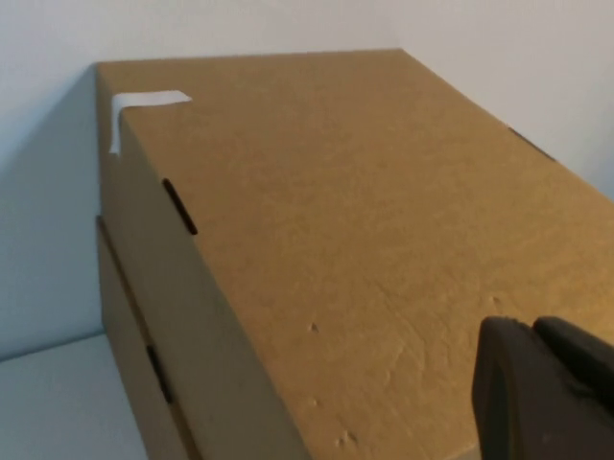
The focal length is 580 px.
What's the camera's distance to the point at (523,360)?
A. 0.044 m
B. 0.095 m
B.
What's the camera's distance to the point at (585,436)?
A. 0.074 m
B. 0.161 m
A.
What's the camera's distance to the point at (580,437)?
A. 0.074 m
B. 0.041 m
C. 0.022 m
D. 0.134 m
A.
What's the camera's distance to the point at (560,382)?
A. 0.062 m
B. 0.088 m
B.
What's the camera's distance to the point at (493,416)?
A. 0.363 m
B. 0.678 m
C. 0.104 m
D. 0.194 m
C.
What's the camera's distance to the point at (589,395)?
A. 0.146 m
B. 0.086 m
B.
